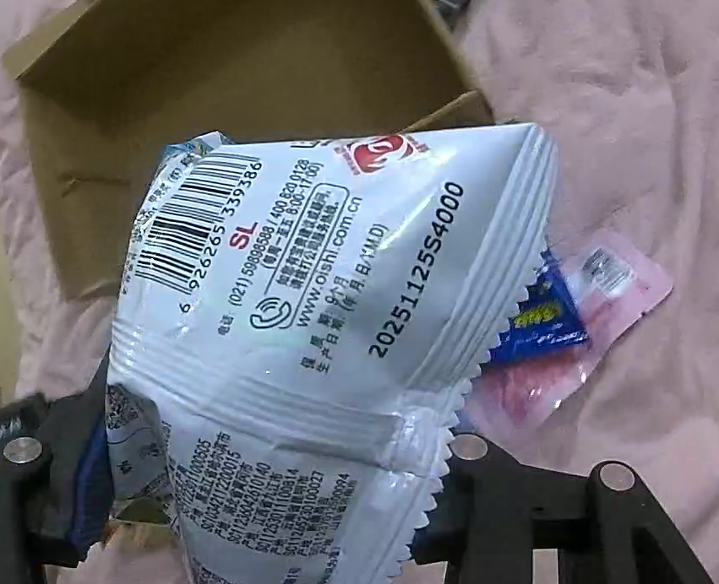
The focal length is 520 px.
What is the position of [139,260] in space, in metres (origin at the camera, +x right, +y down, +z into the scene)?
(-0.038, -0.005, 0.084)

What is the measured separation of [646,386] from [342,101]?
0.247 meters

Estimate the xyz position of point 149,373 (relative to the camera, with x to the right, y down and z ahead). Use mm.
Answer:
(-33, 14, 78)

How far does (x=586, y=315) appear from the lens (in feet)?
0.753

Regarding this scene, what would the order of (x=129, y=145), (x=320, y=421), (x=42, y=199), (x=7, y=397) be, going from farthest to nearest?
(x=7, y=397) → (x=129, y=145) → (x=42, y=199) → (x=320, y=421)

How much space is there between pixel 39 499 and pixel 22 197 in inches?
20.82

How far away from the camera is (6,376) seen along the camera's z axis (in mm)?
1289

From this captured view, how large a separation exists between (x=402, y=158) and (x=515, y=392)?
192 millimetres

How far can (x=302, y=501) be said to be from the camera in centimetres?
7.3

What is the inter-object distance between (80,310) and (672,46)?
48.6 cm

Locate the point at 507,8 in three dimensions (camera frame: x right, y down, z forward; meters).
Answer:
(0.106, -0.179, 0.298)

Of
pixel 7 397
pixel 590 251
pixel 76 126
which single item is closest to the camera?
pixel 590 251

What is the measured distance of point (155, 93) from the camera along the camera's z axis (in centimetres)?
37.7

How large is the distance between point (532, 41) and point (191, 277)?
0.942ft

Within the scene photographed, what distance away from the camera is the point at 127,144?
389mm

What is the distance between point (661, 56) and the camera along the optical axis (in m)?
0.244

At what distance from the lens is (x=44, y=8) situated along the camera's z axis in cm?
49.3

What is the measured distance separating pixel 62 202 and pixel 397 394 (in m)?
0.328

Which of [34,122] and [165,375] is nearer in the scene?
[165,375]

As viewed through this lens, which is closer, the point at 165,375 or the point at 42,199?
the point at 165,375

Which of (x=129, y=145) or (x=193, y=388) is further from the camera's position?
(x=129, y=145)

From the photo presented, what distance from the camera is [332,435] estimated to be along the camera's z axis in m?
0.072

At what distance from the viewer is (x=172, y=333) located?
79 millimetres
